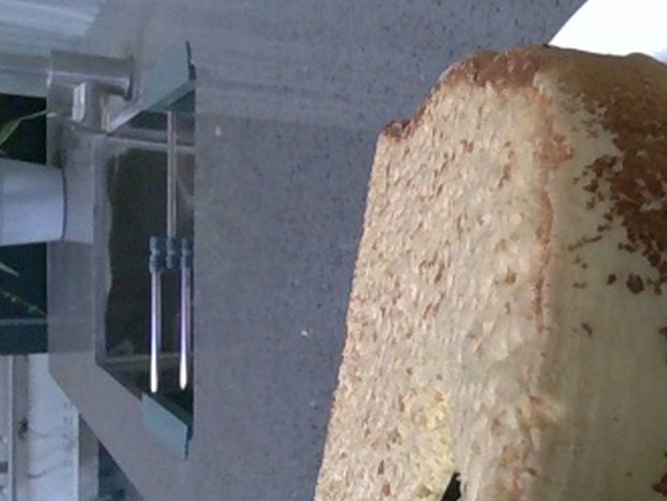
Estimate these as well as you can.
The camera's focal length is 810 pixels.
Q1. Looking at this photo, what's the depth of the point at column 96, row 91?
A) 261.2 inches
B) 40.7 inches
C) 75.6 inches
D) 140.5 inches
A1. B) 40.7 inches

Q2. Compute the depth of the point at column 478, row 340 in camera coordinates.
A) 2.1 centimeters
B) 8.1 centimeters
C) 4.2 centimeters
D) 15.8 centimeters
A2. B) 8.1 centimeters

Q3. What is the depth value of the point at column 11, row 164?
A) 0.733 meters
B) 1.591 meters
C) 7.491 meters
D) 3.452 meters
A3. B) 1.591 meters

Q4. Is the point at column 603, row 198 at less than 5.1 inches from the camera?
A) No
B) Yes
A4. B) Yes

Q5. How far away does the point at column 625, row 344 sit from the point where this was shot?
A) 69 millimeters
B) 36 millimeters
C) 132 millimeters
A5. A) 69 millimeters

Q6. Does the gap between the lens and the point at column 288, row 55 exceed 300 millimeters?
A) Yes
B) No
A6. A) Yes

